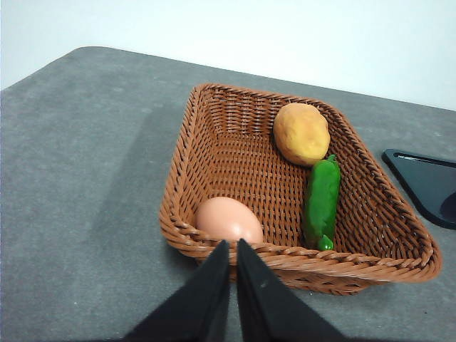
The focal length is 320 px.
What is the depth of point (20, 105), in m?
0.417
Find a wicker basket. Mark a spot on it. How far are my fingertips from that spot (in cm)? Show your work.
Where the fingertips would meet: at (235, 249), depth ≈ 12.3 cm
Wicker basket: at (226, 156), depth ≈ 38.9 cm
Ahead = object depth - fingertip depth = 38.9 - 12.3 = 26.6 cm
Right of the fingertips ≈ -0.9 cm
Down from the fingertips ≈ -4.8 cm
Distance = √(ahead² + right² + down²) = √(26.6² + (-0.9)² + (-4.8)²) = 27.0 cm
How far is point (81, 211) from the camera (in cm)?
28.3
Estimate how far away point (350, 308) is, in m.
0.250
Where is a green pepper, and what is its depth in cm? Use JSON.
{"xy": [322, 195], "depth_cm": 30.6}
